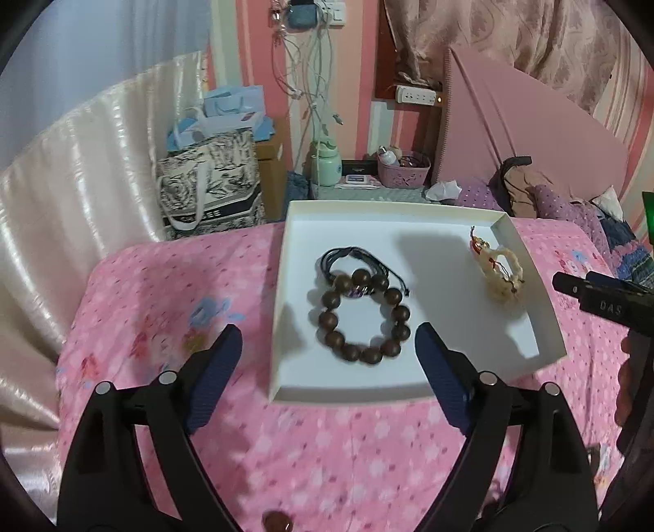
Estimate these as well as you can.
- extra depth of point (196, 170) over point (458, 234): 0.120 meters
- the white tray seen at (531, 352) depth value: 0.216 meters
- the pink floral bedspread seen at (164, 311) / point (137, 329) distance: 0.042 meters
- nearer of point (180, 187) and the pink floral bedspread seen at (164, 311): the pink floral bedspread seen at (164, 311)
